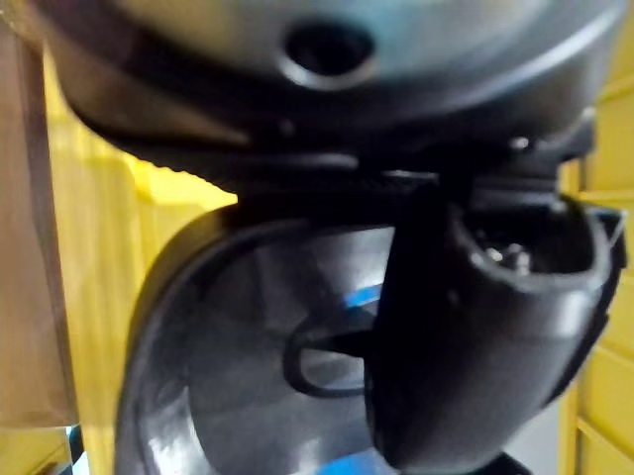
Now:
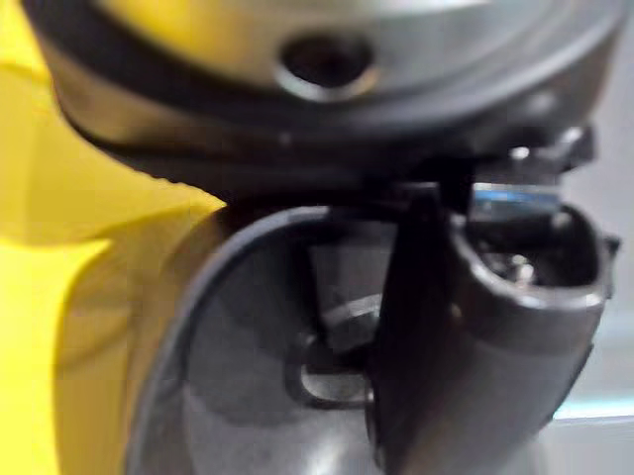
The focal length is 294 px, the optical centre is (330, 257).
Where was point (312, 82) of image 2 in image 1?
moved
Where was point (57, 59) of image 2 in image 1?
on the gripper
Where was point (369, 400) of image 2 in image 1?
on the gripper
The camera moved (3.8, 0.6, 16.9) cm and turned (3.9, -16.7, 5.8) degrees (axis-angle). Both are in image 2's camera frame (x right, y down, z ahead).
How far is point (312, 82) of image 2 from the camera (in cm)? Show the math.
Match in image 1: it moved, so can't triangulate
Depth by eye ≈ 4.1 cm
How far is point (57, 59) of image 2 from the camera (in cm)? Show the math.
Match in image 1: it moves with the camera, so can't triangulate
Depth by eye ≈ 3.9 cm
